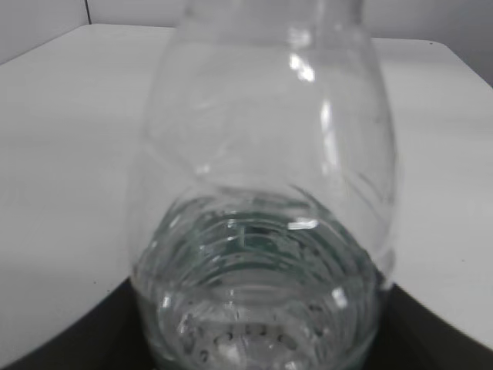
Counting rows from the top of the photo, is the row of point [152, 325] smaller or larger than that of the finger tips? Larger.
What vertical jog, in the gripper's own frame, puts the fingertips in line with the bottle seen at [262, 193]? 0.039 m down.
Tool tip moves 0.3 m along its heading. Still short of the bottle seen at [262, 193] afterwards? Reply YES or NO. NO.
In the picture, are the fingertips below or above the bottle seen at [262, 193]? Below.
